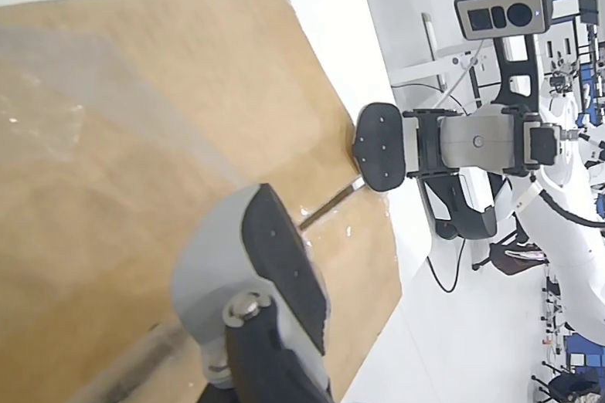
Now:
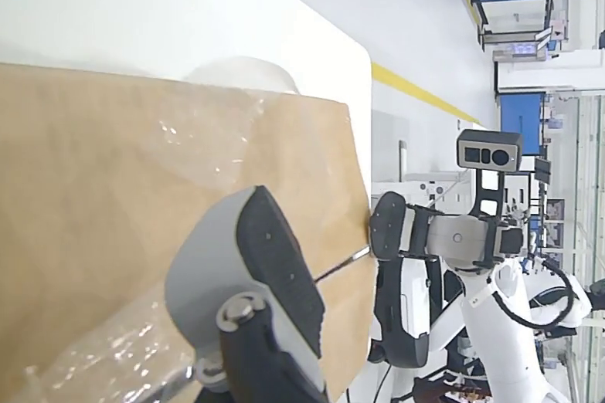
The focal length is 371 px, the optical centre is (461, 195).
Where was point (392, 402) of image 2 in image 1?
[474, 268]
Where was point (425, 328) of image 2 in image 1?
[489, 201]
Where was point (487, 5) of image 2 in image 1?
out of view
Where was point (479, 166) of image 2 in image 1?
[494, 33]
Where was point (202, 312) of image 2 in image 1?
on the gripper
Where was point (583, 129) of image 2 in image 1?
out of view
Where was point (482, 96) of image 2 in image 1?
out of view
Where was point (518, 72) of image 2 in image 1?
out of view
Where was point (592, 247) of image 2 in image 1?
out of view
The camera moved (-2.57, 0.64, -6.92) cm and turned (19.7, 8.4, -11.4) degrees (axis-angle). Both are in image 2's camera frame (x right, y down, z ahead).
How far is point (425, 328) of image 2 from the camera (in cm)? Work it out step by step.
Same point in image 1: (489, 201)
Lens distortion: small
Corrected for the turn = (489, 201) rotated by (-19.7, -8.4, 11.4) degrees = (419, 334)
Disparity in x = 419 − 425 = -6 px, too small to triangulate
Depth ≈ 202.0 cm
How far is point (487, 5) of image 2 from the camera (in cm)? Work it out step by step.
Same point in image 1: out of view, so can't triangulate
Depth ≈ 494.5 cm
